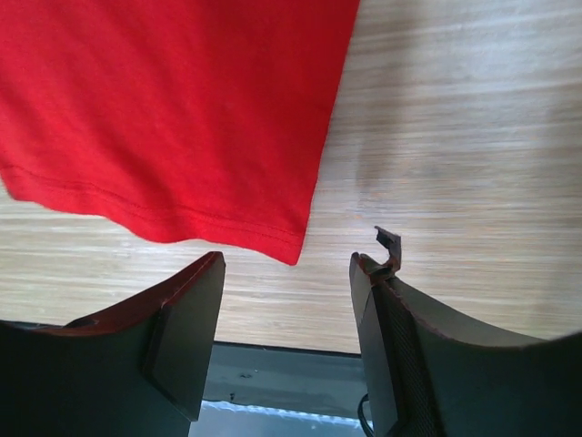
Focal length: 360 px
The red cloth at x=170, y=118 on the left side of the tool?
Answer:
yes
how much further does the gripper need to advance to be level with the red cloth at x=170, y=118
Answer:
Looks like 4.5 cm.
